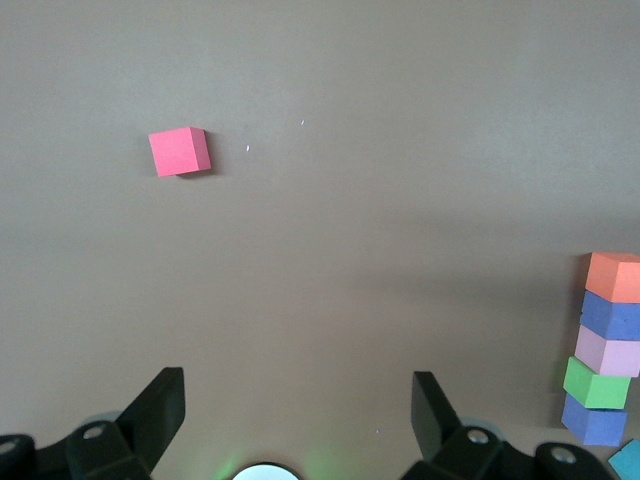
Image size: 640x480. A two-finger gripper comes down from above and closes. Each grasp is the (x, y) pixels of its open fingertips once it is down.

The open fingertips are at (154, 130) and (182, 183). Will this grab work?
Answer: Yes

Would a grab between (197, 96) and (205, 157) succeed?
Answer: No

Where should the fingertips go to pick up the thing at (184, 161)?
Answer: [[174, 125], [183, 180]]

